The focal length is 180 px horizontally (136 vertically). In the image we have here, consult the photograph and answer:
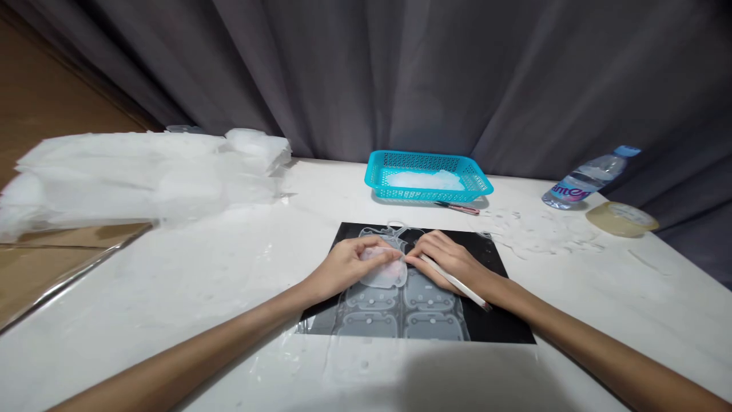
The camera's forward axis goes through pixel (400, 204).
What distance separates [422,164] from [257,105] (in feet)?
1.35

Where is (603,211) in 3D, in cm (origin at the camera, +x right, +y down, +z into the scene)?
(47.6, 2.2, 42.9)

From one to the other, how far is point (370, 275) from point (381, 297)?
0.04 meters

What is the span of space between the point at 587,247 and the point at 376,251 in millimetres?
433

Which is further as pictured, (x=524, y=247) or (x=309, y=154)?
(x=309, y=154)

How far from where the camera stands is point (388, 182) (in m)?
0.47

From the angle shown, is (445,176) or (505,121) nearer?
(505,121)

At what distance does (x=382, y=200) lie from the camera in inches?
16.54

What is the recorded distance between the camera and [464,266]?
0.24 m

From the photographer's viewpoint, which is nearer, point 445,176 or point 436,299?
point 436,299

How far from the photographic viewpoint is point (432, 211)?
408mm

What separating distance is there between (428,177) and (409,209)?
15.2 centimetres

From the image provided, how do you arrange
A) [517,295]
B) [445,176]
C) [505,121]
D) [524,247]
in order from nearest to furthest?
[517,295]
[524,247]
[505,121]
[445,176]

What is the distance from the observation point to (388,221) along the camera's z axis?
36.8cm

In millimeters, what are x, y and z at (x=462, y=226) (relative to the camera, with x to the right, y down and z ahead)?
(130, 60, 378)

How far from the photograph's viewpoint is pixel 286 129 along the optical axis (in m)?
0.44

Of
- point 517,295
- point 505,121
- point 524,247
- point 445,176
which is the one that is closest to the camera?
point 517,295

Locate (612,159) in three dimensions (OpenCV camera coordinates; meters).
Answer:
(0.418, -0.118, 0.360)

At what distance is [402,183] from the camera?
0.47 m

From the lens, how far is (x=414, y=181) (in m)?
0.47

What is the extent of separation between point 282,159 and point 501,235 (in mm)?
555

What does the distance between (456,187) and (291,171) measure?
16.76 inches

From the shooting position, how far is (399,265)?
0.883 ft
